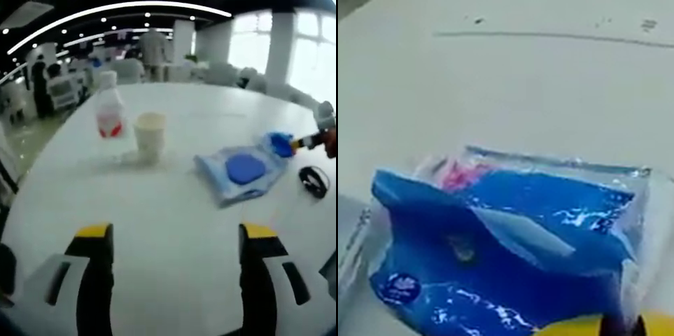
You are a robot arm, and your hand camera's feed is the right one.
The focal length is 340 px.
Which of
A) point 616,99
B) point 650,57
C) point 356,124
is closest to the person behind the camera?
point 616,99

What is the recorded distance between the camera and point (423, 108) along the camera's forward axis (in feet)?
1.095

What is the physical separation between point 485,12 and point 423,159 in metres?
0.304

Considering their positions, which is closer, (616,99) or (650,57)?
(616,99)

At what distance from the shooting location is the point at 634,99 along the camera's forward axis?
0.256 metres

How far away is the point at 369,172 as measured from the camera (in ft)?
0.958

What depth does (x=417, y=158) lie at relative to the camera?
0.281 meters

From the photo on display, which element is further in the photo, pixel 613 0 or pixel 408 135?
pixel 613 0

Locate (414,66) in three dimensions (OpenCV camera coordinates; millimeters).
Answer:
(-124, -125, 413)

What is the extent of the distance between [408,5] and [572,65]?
1.693 ft

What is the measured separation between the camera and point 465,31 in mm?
445

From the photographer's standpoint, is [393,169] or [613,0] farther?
[613,0]

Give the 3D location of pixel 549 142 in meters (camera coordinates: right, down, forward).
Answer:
(0.032, -0.019, 0.248)

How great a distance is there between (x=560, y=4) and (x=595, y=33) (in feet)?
0.390

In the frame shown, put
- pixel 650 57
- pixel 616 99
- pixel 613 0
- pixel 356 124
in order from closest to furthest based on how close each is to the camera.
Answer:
pixel 616 99, pixel 650 57, pixel 356 124, pixel 613 0

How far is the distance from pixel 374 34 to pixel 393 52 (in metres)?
0.162

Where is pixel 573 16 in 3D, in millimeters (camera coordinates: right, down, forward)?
(74, -190, 392)

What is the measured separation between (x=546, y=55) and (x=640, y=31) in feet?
0.357

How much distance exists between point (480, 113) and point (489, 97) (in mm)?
23

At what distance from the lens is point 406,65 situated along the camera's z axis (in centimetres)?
42.4

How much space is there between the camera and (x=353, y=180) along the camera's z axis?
29.1 centimetres

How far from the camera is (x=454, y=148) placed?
0.275 m

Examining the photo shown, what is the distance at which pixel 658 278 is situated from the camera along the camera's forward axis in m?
0.156
